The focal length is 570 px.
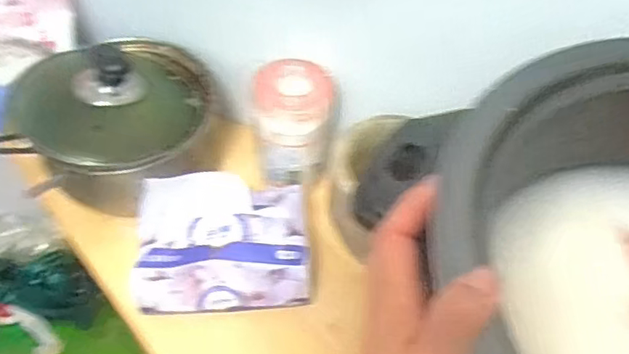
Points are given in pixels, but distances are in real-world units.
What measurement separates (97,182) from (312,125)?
0.642 feet

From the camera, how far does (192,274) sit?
18.42 inches

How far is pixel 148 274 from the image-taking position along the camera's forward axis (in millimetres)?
454

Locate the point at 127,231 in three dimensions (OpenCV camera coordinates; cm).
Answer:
(-17.1, 5.0, 52.1)

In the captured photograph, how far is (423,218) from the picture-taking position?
0.27 meters

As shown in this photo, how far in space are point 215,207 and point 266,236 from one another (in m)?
0.05

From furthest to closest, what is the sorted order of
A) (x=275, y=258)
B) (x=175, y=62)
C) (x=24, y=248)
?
1. (x=24, y=248)
2. (x=175, y=62)
3. (x=275, y=258)

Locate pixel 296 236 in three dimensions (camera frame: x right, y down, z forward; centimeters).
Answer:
(-1.4, 4.9, 46.4)

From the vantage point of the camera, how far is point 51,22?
23.24 inches

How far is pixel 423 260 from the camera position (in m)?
0.27

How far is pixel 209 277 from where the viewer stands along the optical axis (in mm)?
471

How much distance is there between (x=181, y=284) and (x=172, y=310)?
1.05 inches

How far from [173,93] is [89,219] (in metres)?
0.14

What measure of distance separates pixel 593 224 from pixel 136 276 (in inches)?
13.58

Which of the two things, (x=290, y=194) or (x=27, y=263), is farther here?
(x=27, y=263)

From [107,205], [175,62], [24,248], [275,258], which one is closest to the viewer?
[275,258]

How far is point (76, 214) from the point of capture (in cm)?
51.3

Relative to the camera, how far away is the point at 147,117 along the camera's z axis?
0.52m

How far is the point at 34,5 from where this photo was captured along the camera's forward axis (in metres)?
0.57

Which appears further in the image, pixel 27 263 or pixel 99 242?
pixel 27 263

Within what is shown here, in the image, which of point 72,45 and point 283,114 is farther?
point 72,45

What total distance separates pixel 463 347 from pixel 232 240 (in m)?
0.27

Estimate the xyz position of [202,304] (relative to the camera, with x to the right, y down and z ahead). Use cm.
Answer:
(-9.3, 10.6, 47.4)
